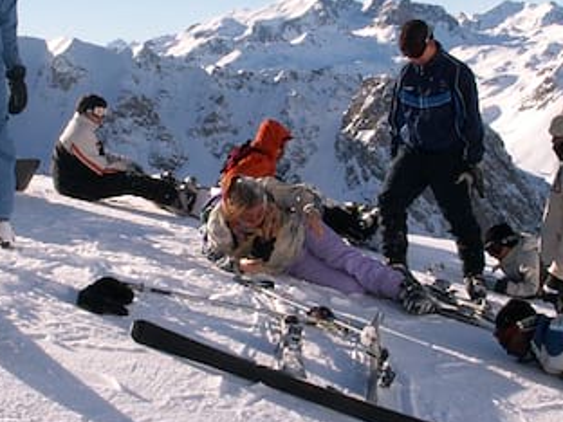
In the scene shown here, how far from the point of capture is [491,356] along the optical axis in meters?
5.50

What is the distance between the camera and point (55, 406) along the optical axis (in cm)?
386

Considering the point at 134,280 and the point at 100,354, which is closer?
the point at 100,354

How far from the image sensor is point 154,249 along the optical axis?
23.7 feet

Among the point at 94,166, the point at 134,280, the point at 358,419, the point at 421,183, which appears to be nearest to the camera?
the point at 358,419

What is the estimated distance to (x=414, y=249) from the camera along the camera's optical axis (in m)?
10.1

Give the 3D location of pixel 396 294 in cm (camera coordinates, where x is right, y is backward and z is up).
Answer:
(81, -637, -59)

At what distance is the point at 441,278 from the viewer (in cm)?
797

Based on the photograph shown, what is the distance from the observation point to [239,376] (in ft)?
14.5

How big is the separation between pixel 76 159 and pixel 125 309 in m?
5.12

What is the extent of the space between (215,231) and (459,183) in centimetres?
202

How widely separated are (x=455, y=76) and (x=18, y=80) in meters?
3.36

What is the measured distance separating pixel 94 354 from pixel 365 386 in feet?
4.53

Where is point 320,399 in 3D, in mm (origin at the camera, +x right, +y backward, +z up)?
(182, -4206, -874)

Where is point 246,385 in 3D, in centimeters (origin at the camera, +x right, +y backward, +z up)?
(-17, -437, -84)

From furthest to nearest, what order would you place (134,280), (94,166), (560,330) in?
(94,166)
(134,280)
(560,330)

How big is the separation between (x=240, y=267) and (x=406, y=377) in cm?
202

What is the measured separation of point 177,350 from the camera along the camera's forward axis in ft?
15.0

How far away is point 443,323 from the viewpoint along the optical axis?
6.11 metres

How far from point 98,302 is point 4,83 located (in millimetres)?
2301

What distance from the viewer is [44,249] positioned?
6.67 m

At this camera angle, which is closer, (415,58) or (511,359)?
(511,359)
